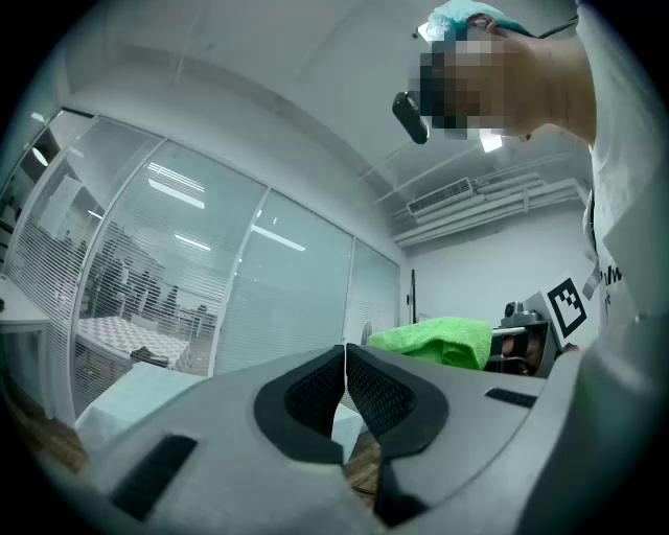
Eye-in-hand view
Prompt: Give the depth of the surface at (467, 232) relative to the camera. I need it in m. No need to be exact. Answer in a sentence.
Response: Seen from the camera, the surface at (467, 232) lies at a depth of 1.94 metres.

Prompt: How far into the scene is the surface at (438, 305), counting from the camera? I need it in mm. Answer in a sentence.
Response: The distance between the lens and the surface at (438, 305) is 1965 millimetres.

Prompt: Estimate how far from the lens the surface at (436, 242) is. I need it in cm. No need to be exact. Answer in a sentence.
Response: From where the picture was taken, the surface at (436, 242) is about 231 centimetres away.

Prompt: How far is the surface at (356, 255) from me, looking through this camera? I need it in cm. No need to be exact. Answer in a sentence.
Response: Looking through the camera, the surface at (356, 255) is about 187 centimetres away.

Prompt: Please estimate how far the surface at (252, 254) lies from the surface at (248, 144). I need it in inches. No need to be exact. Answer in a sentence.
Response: A straight line from the surface at (252, 254) to the surface at (248, 144) would be 44 inches long.

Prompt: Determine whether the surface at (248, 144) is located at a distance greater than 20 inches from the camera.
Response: Yes.

